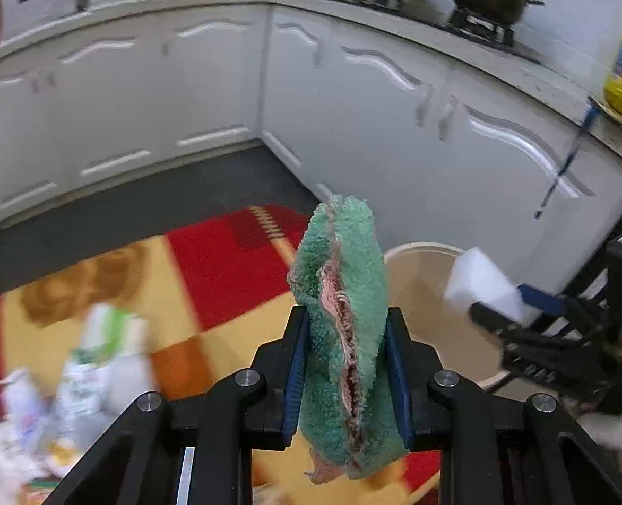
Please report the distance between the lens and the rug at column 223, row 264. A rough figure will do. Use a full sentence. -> The rug at column 223, row 264 has a depth from the camera of 37 centimeters.
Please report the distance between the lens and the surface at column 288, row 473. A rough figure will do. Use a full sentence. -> The surface at column 288, row 473 has a depth from the camera of 23 centimeters.
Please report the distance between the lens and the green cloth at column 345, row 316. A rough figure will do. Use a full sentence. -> The green cloth at column 345, row 316 has a depth from the camera of 11 centimeters.
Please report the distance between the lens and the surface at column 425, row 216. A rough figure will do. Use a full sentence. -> The surface at column 425, row 216 has a depth from the camera of 79 centimeters.
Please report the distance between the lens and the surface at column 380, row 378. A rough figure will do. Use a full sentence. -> The surface at column 380, row 378 has a depth from the camera of 10 centimeters.
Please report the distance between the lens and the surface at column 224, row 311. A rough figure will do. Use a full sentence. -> The surface at column 224, row 311 has a depth from the camera of 33 centimeters.
